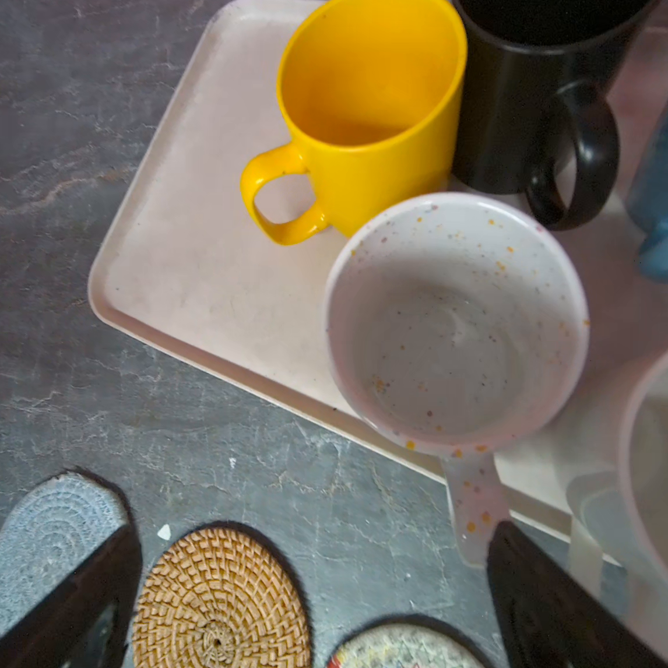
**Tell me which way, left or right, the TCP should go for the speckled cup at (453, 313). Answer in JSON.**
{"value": "right"}

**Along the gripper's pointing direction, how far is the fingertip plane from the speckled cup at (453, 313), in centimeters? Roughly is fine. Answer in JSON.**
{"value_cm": 14}

